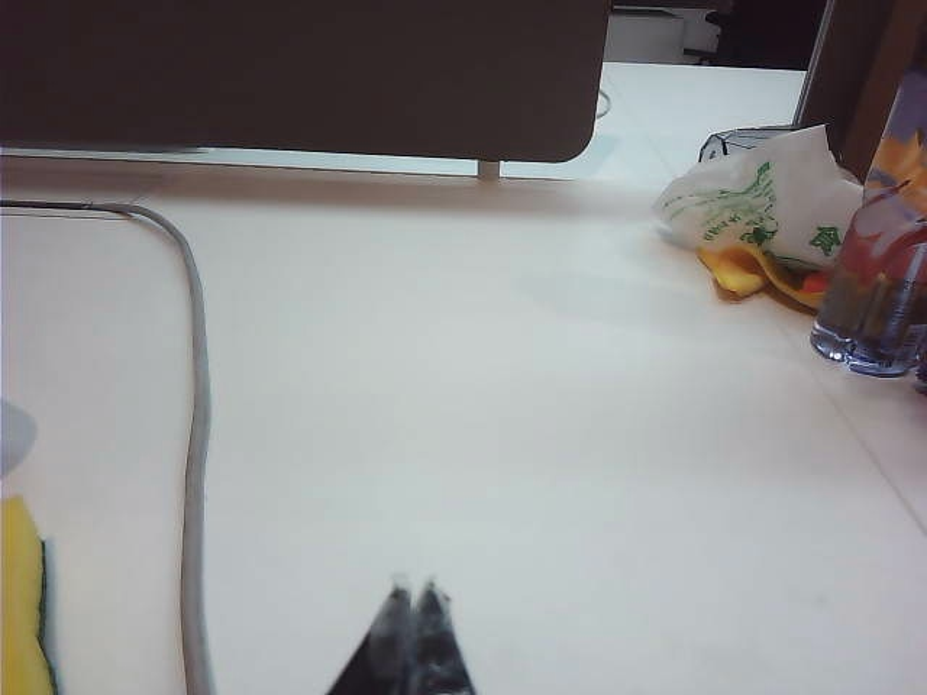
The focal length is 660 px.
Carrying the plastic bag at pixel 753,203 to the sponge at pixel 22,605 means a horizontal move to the left in the frame.
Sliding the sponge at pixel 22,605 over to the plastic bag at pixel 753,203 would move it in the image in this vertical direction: up.
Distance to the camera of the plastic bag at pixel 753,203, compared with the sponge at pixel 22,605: farther.
